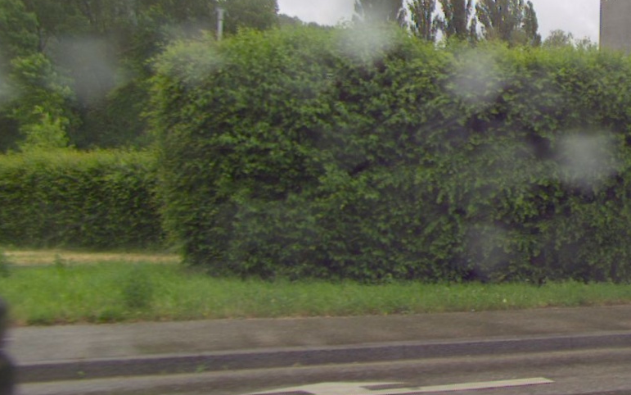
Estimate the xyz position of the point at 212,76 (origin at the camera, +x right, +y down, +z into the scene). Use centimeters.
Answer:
(-161, -189, 1383)

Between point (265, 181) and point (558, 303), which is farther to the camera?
point (265, 181)

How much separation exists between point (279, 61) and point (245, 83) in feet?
2.30

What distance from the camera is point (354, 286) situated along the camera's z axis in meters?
11.4

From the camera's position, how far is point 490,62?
1290 centimetres

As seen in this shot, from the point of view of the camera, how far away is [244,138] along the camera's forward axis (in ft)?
43.6

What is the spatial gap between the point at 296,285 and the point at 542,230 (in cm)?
416

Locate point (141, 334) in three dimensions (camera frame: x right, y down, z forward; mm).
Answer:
(-2010, 1575, 10317)

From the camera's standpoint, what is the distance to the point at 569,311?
10775mm

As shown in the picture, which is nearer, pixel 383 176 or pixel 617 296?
pixel 617 296

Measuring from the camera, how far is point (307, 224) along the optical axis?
42.7 ft

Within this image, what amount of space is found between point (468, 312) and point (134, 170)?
1368 centimetres

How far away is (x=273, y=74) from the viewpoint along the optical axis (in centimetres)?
1308

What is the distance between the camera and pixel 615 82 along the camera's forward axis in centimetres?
1272

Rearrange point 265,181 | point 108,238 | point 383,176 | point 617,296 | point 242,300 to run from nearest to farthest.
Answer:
point 242,300 < point 617,296 < point 383,176 < point 265,181 < point 108,238

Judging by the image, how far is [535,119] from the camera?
41.9 feet

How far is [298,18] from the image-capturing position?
1409 centimetres

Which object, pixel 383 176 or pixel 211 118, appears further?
pixel 211 118

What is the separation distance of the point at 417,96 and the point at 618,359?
542 cm

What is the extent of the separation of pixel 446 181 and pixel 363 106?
68.6 inches

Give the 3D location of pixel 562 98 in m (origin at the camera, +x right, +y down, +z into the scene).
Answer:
(3.98, -1.56, 12.68)

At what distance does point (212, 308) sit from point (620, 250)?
22.8ft

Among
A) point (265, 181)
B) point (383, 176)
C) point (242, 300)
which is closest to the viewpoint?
point (242, 300)
